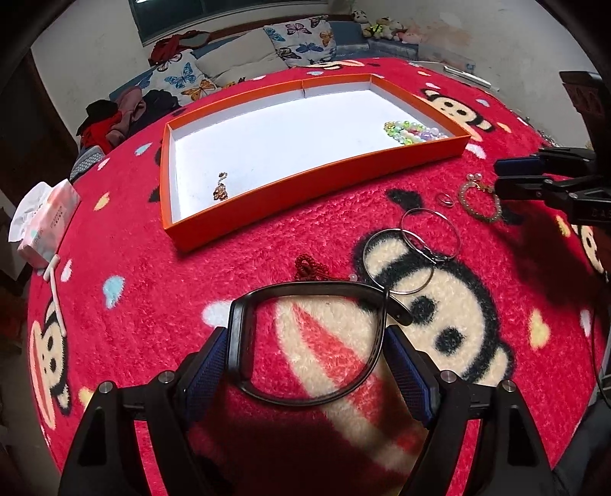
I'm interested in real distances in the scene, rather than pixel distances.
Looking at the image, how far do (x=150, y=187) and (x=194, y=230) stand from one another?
13.2 centimetres

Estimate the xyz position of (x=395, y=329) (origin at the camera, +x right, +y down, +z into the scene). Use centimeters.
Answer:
(4.4, 3.2, 10.7)

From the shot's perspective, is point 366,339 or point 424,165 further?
point 424,165

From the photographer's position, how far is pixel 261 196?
146mm

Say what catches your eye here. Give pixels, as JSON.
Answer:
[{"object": "black band", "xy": [305, 338]}]

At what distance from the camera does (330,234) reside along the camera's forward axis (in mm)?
158

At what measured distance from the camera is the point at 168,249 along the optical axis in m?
0.165

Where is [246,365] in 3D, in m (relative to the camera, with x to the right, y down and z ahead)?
(-0.031, 0.052, 0.112)

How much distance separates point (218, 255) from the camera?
0.157 meters

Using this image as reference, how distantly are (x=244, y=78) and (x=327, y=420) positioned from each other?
1616mm

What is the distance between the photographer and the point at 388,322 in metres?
0.127

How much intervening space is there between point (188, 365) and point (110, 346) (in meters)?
0.119

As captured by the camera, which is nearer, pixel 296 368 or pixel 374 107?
pixel 296 368

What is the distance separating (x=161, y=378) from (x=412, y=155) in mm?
225

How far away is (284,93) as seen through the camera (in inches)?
9.76

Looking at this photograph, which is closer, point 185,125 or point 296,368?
point 296,368

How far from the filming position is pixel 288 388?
0.115 m

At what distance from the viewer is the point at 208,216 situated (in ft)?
0.455
